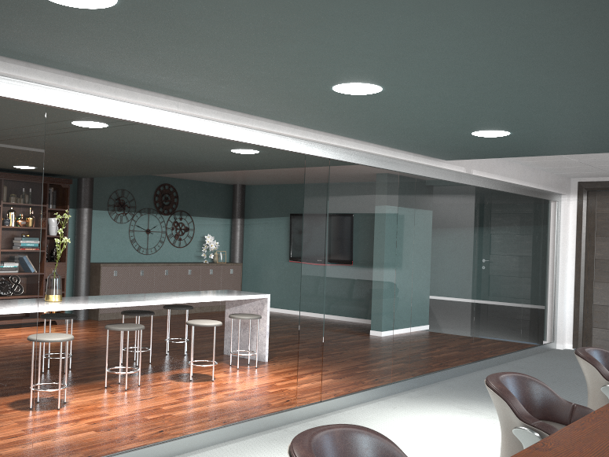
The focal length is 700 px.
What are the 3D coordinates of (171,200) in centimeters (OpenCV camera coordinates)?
(-220, -47, 1150)

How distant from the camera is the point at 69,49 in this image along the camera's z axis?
2.89 meters

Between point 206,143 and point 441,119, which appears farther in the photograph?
point 206,143

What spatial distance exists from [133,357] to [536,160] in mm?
4669

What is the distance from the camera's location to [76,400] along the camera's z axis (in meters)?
5.21

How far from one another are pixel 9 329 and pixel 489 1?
2508 millimetres

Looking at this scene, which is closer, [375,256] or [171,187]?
[375,256]

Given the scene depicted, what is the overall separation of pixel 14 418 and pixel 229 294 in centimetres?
376

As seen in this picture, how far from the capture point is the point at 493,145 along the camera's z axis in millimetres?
5242

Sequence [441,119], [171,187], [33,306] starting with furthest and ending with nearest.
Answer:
[171,187] > [441,119] > [33,306]

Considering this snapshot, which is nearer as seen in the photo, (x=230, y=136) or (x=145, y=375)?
(x=230, y=136)

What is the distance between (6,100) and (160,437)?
2278mm

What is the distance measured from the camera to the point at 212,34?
2.61 meters

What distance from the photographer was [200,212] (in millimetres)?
12043

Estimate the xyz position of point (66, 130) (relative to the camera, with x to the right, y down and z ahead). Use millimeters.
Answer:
(-1793, -739, 5210)

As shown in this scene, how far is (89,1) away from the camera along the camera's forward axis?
7.34 ft

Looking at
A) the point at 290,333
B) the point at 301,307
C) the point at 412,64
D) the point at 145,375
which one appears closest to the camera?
the point at 412,64

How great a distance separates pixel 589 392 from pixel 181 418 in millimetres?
2684

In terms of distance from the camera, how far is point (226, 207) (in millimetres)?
12533

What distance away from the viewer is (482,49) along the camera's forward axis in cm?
271

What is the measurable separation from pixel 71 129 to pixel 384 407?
3184mm

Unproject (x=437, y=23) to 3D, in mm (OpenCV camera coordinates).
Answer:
(456, -702, 2412)

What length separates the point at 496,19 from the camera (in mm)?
2344
